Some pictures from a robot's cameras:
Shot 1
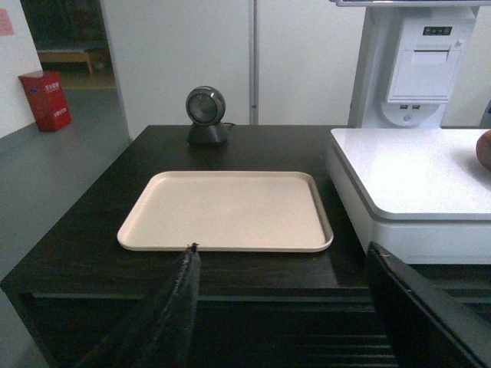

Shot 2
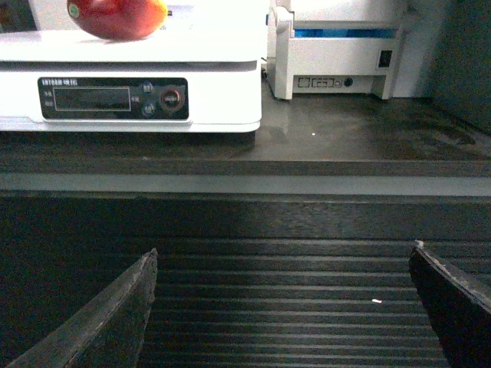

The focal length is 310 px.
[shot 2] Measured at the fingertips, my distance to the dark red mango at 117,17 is 30.9 cm.
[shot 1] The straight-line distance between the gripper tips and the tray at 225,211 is 40.4 cm.
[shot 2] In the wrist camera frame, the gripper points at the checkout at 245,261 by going down.
